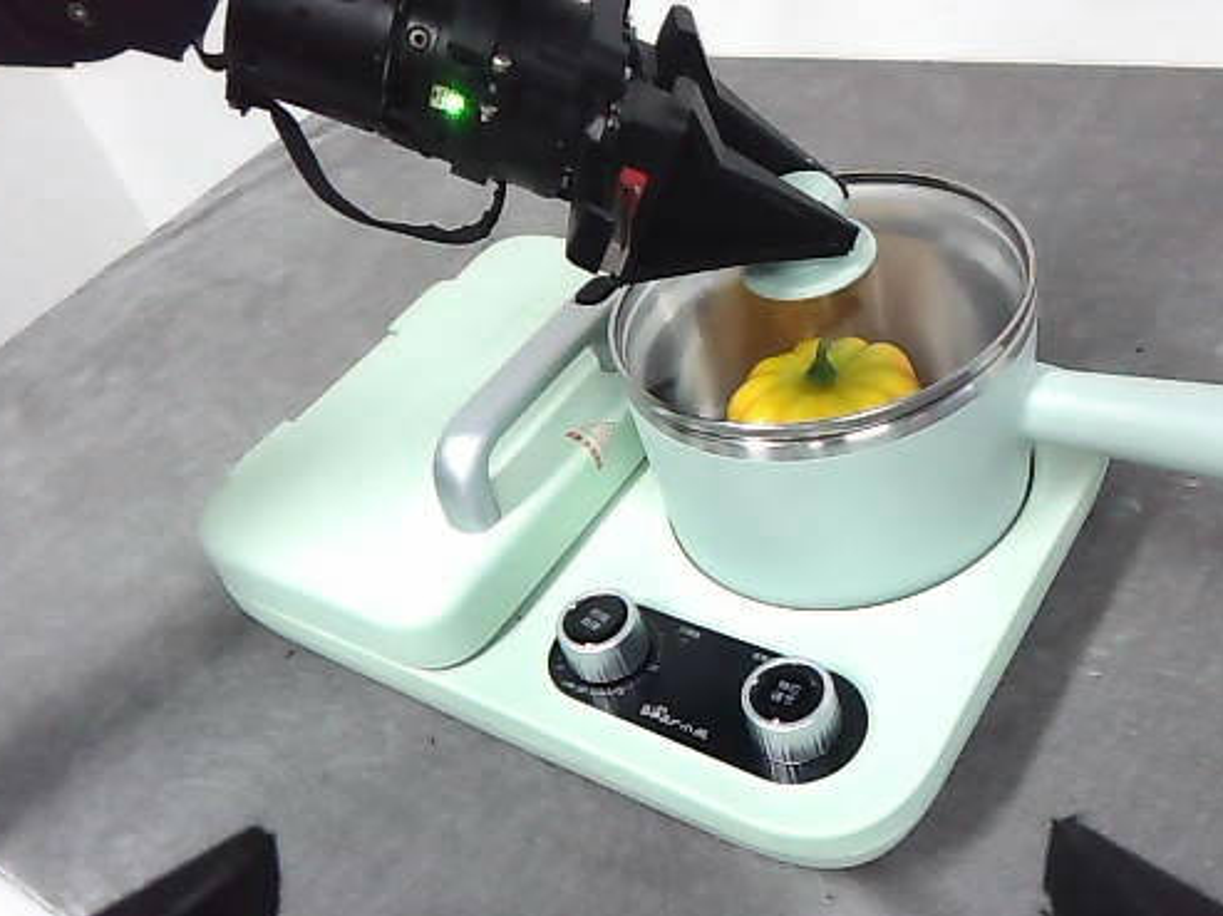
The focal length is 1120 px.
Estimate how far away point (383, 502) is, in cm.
49.2
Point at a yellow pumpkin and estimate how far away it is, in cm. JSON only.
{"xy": [829, 378], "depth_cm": 44.9}
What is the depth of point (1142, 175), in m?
0.676
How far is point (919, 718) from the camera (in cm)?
39.6
